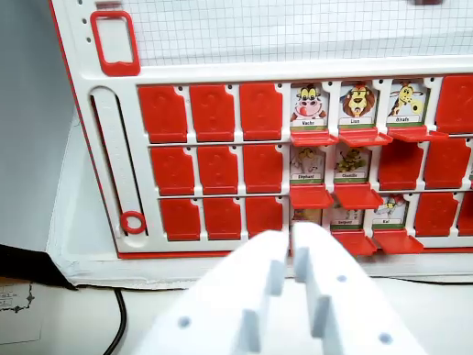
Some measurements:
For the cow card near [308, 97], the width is 2 centimetres.
